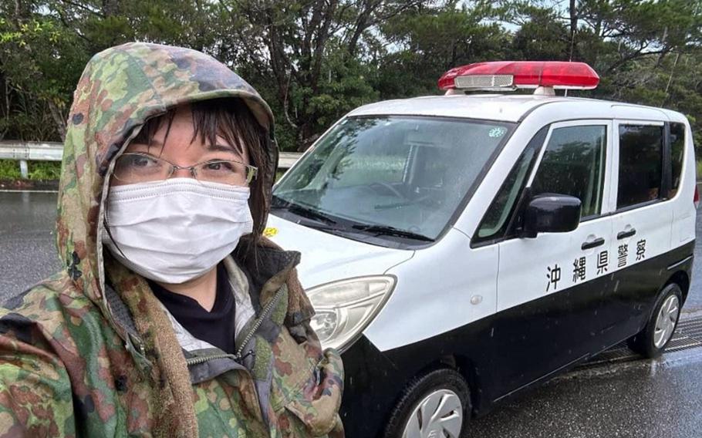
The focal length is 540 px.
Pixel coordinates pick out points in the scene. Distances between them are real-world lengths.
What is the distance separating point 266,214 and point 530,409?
260 cm

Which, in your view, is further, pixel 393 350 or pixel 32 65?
pixel 32 65

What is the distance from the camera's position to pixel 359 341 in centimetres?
217

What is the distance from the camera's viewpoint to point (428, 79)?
1523cm

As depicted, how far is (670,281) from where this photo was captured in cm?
429

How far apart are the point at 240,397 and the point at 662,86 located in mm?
21832

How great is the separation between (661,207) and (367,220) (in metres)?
2.48

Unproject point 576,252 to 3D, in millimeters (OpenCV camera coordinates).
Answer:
(1295, 193, 3115)

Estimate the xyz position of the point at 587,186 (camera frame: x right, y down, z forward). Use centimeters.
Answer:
(145, -20, 332)

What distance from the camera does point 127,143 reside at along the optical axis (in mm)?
1018

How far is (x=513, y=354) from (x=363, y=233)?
1009mm

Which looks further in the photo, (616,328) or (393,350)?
(616,328)

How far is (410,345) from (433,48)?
1348 centimetres

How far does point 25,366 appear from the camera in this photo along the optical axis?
862 mm

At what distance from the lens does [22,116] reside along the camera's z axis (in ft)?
37.1

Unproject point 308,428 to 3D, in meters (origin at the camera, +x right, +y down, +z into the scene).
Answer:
(-0.10, 0.49, 1.27)

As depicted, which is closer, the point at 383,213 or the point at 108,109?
the point at 108,109

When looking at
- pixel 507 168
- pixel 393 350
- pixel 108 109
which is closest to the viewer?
pixel 108 109

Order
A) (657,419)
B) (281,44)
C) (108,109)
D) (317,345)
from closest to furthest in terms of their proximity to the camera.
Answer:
(108,109)
(317,345)
(657,419)
(281,44)

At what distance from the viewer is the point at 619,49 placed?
16.5m

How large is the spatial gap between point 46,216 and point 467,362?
666 centimetres

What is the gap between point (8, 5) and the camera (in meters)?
10.2

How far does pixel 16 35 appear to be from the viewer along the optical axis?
9.55 meters
